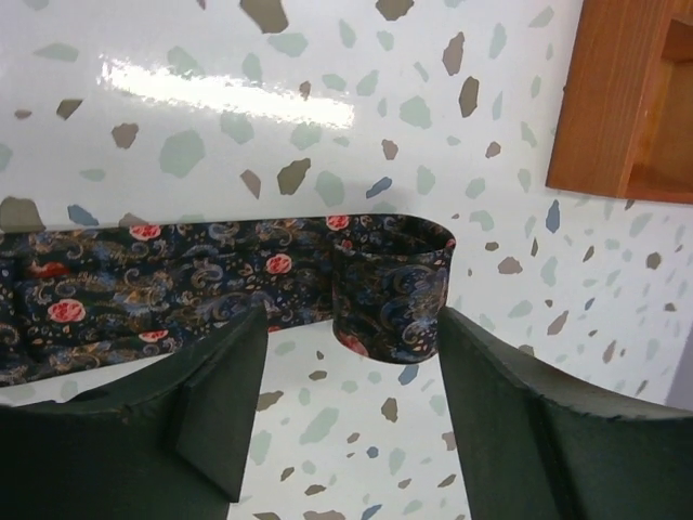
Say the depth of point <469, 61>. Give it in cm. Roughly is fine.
About 22 cm.
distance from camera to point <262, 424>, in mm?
About 234 mm.
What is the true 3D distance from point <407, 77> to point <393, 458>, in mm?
About 233 mm.
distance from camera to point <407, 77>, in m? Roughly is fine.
About 0.21 m.
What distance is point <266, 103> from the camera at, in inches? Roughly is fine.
About 7 in.
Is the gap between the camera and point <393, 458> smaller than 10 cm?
No.
